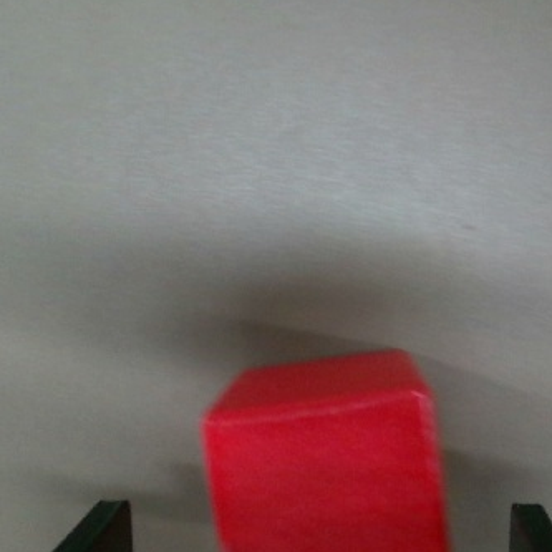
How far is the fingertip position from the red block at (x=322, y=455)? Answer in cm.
3.3 cm
